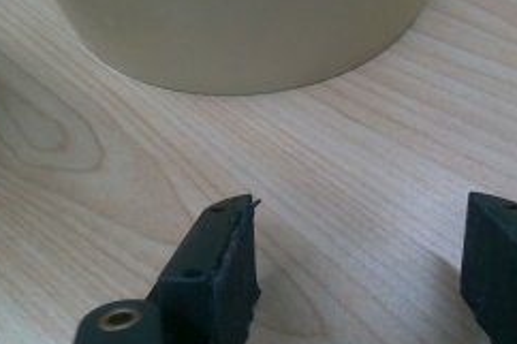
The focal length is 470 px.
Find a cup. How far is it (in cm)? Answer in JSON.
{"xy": [238, 18], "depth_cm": 11.7}
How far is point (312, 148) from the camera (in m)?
0.130
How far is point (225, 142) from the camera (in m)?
0.131
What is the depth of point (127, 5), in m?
0.116
